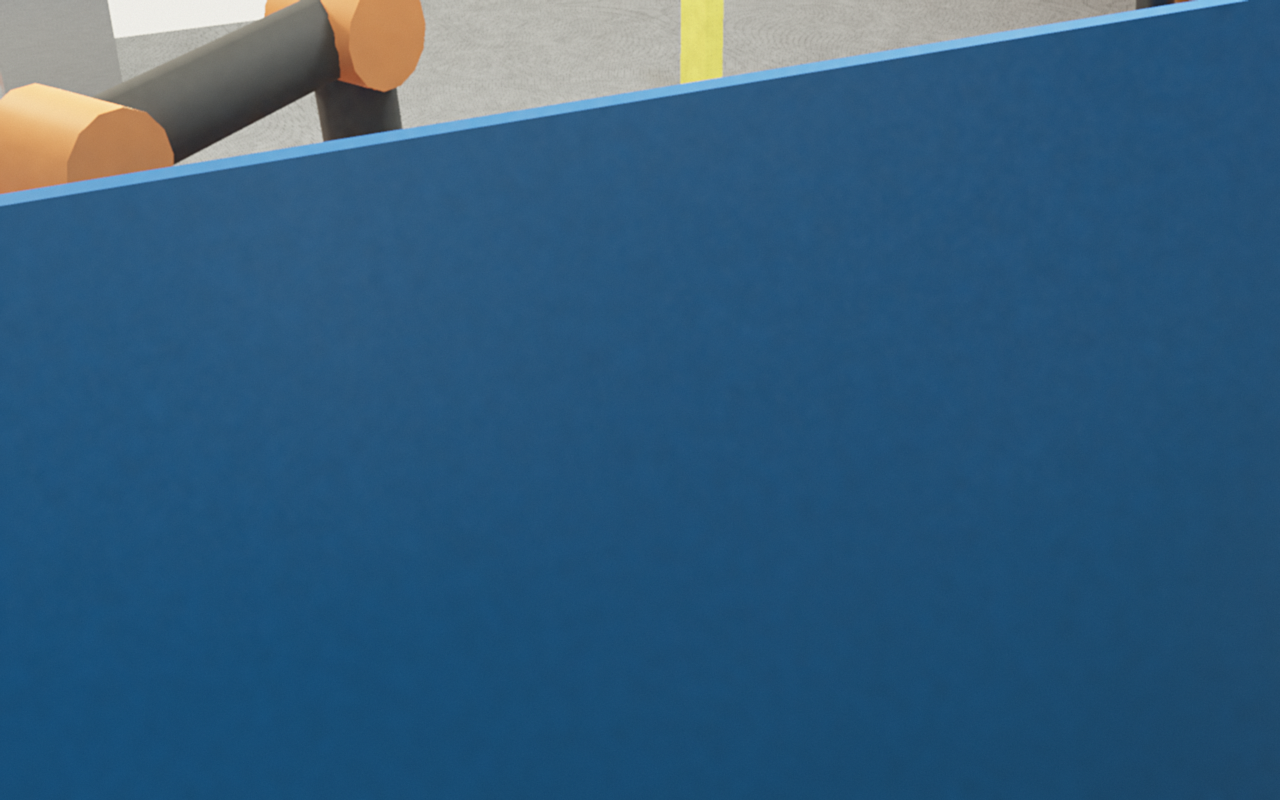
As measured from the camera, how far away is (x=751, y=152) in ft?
3.685

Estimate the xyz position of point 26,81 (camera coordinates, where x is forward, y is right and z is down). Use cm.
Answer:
(438.0, -176.3, -91.5)

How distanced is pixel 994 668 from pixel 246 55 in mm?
917

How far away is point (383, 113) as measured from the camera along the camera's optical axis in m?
1.409

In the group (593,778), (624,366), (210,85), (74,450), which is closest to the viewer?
(74,450)

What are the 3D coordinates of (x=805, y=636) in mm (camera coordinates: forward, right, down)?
(1378, 150, 214)

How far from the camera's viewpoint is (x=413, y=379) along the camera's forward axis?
3.530ft

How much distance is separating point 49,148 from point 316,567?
371 millimetres

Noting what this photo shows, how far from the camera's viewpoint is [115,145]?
1.152 metres

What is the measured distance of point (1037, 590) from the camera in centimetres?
150.3

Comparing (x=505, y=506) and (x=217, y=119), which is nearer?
(x=505, y=506)

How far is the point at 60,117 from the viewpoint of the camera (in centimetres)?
114.3

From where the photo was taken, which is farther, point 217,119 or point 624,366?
point 217,119

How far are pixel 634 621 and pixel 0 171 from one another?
24.17 inches

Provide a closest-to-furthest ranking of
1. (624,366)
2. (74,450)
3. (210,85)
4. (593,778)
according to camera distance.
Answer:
(74,450)
(624,366)
(210,85)
(593,778)

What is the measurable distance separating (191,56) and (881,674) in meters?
0.832

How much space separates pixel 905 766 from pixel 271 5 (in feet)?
3.119

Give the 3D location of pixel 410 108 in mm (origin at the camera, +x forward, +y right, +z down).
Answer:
(5002, -753, -957)

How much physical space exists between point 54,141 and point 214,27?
5.075m

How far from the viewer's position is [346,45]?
1.329 metres

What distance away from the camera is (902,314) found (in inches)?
49.67

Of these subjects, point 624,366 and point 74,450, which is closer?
point 74,450

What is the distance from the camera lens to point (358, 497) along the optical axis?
109.7cm
